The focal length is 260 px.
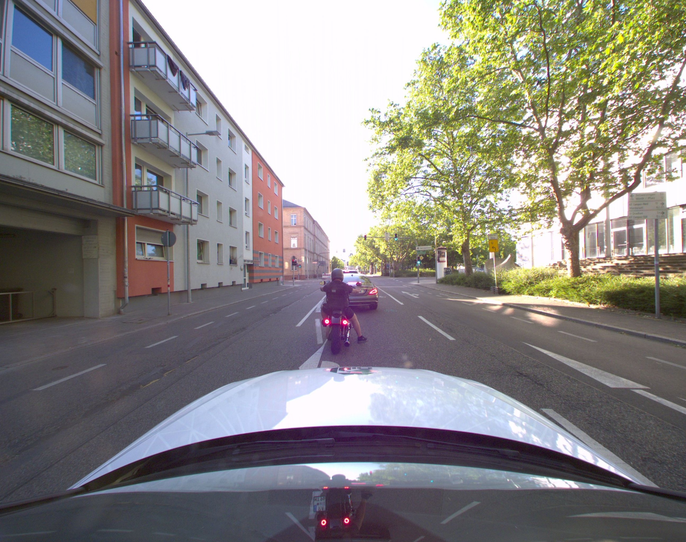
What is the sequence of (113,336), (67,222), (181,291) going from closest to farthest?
1. (113,336)
2. (67,222)
3. (181,291)

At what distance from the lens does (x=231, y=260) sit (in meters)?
18.1

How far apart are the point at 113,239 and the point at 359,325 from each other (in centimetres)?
992

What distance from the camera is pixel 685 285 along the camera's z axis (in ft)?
23.7

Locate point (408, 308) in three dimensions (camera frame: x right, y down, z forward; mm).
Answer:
(2436, 1536, 10293)

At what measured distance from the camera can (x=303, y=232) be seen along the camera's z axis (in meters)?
48.6

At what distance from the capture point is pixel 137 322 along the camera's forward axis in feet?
27.7

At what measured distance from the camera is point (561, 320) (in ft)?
25.7

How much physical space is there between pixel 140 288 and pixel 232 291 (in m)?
8.29

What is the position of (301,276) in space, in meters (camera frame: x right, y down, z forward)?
(-8.85, 1.23, 48.60)

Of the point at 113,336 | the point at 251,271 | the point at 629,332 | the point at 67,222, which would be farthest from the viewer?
the point at 251,271

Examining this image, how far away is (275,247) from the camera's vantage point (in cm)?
2872

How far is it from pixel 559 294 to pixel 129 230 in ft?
57.7

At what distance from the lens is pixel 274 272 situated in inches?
1106

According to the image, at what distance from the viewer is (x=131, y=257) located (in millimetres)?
9952

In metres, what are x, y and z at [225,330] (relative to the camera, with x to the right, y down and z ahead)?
(-3.40, 1.68, 7.16)

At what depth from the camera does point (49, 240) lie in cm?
909

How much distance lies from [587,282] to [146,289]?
705 inches

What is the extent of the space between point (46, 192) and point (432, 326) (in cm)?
1063

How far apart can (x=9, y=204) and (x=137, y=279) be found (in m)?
4.14

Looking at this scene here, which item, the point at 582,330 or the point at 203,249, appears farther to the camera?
the point at 203,249

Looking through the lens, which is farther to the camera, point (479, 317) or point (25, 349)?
point (479, 317)

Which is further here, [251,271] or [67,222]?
[251,271]
